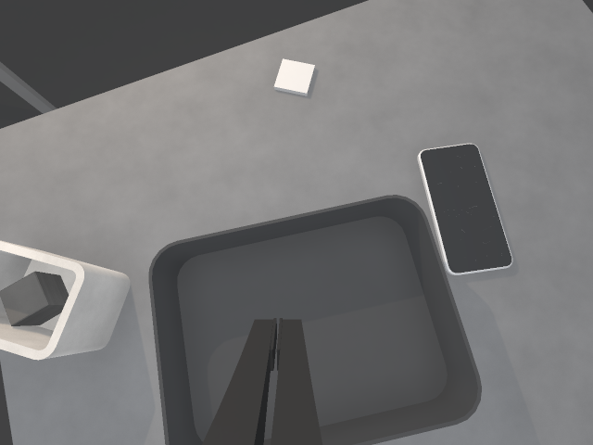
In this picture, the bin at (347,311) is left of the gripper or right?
right

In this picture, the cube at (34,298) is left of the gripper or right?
left

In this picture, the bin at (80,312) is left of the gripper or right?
left

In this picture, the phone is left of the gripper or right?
right

